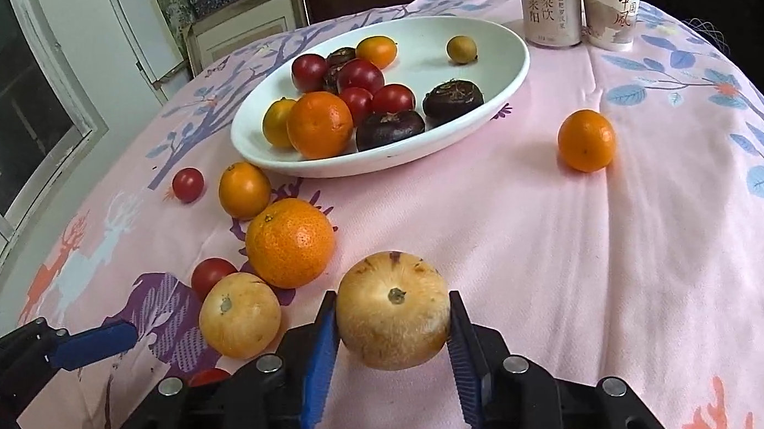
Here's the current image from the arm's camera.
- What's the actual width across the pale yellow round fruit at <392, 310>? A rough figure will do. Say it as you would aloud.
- Thirty-seven millimetres
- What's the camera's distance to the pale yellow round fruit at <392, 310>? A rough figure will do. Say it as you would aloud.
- One hundred two millimetres
